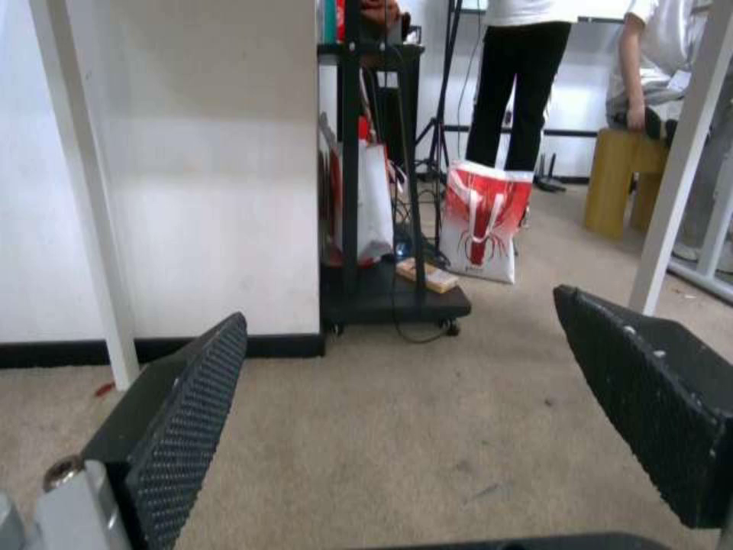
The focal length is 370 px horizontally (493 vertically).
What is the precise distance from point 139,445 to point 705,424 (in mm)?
101

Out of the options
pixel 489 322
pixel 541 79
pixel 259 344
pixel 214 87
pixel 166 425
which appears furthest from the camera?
pixel 541 79

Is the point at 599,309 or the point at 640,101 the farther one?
the point at 640,101

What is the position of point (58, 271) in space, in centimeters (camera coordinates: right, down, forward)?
(-67.8, -1.8, 79.2)

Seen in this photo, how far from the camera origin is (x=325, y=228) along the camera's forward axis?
3.678ft

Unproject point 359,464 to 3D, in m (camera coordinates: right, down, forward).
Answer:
(-0.020, 0.245, 0.668)

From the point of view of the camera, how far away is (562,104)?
115.02 inches

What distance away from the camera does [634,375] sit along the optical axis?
0.277ft

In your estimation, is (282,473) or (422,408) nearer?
(282,473)

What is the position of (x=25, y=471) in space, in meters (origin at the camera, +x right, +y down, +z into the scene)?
(-0.588, 0.240, 0.624)

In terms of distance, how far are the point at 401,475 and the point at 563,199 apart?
2.340 metres

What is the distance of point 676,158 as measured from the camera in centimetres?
79.8

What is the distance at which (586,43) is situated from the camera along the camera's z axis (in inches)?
110.05

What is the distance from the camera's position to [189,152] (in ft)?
2.484

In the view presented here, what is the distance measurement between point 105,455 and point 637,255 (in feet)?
6.685

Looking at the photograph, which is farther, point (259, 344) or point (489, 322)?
point (489, 322)

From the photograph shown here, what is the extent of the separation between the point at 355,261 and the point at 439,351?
281mm

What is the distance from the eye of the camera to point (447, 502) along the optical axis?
1.999 ft

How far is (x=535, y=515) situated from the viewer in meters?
0.596

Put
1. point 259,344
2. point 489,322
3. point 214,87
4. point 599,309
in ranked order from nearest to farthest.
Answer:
point 599,309 < point 214,87 < point 259,344 < point 489,322

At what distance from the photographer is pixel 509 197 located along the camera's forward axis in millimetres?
1256

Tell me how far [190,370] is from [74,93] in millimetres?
758

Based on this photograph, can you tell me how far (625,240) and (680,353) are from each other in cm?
215.9
